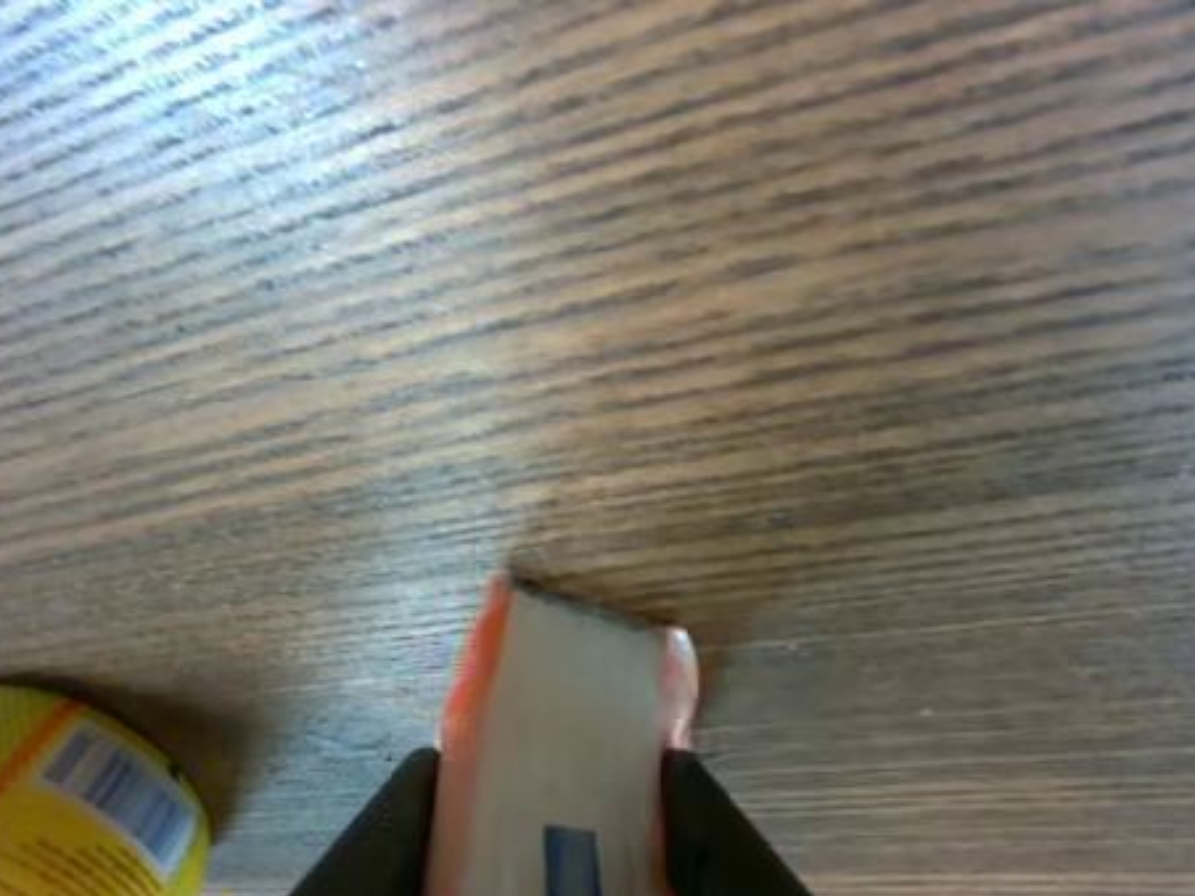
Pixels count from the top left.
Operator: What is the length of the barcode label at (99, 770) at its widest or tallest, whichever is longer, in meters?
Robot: 0.026m
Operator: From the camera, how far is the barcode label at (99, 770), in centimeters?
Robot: 13.2cm
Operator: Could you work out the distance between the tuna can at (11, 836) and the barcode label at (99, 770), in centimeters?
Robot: 1.5cm
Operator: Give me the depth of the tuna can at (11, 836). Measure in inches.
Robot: 4.7in
